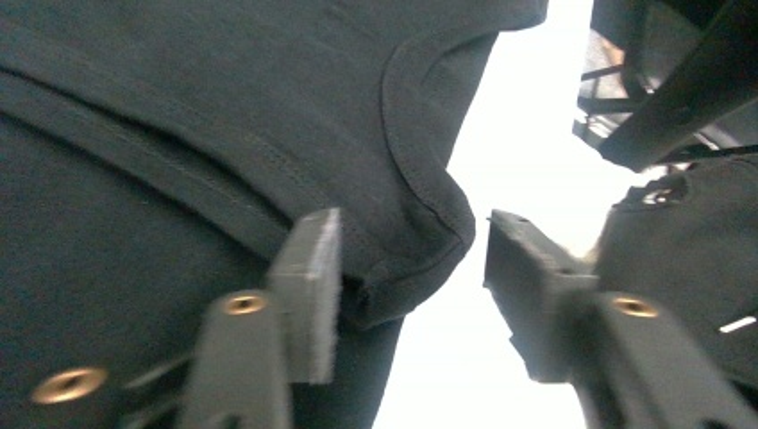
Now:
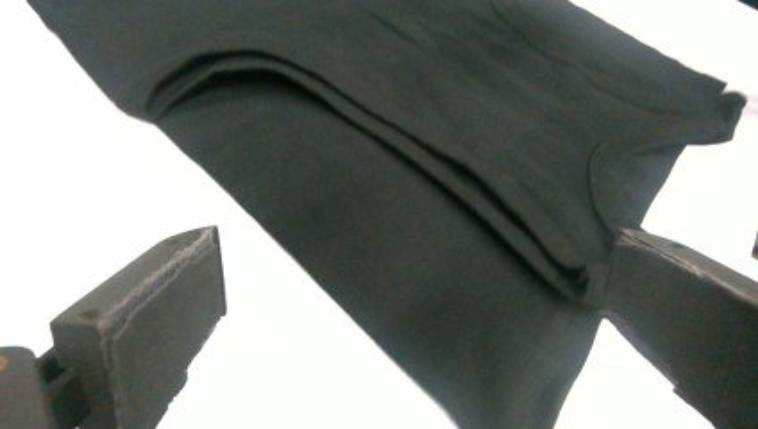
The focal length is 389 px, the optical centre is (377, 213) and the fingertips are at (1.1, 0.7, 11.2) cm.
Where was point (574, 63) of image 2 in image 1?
out of view
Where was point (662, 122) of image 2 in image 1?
[471, 4]
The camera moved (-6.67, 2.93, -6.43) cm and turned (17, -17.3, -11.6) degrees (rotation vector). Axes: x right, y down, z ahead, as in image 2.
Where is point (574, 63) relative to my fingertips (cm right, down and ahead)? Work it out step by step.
Match in image 1: out of view, so can't triangulate
Depth ≈ 28.9 cm
Right of the camera ≈ 14.9 cm
Down from the camera ≈ -11.3 cm
Offset = (right, down, depth) - fingertips = (14.9, -11.3, 28.9) - (1.1, 0.7, 11.2) = (13.8, -12.0, 17.7) cm
Between the fingers? no
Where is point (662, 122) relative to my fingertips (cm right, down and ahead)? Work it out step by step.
Match in image 1: (471, 4)
Lens distortion: small
With the camera's turn undone = (471, 4) rotated by (-17, 17.3, 11.6) degrees = (623, 153)
Shift in x = 623 - 662 = -39 px
Pixels from centre = 623 - 377 = 246 px
Depth = (focal length · move right - pixels from centre · move ahead) / shift = (389 · (-6.67) - 246 · (-6.43)) / (-39) = (-2594.63 - (-1581.78)) / (-39) = -1012.85 / (-39) = 26.0 cm
Right of the camera ≈ 19.4 cm
Down from the camera ≈ -6.2 cm
Offset = (right, down, depth) - fingertips = (19.4, -6.2, 26.0) - (1.1, 0.7, 11.2) = (18.3, -6.9, 14.8) cm
Between the fingers? no
